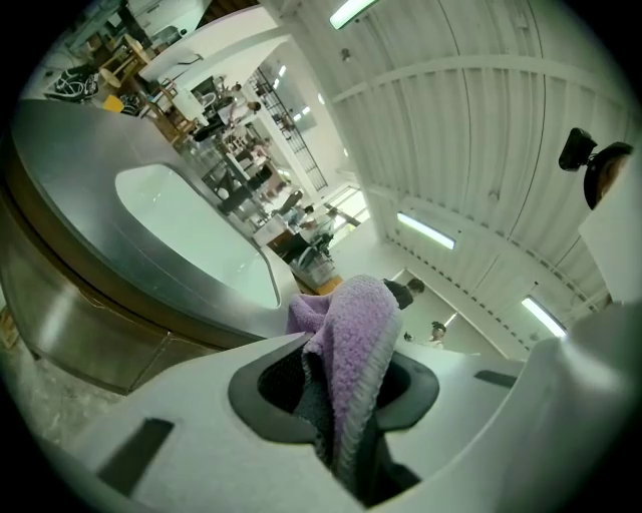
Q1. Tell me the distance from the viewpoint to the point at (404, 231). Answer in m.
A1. 3.7 meters.

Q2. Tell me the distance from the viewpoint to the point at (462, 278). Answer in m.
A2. 2.6 meters.

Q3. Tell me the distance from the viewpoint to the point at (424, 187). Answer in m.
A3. 2.2 meters.

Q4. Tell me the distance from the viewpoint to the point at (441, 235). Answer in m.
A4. 2.1 meters.

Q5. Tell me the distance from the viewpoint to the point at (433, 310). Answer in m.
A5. 3.2 meters.

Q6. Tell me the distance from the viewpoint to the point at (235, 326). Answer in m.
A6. 0.2 meters.

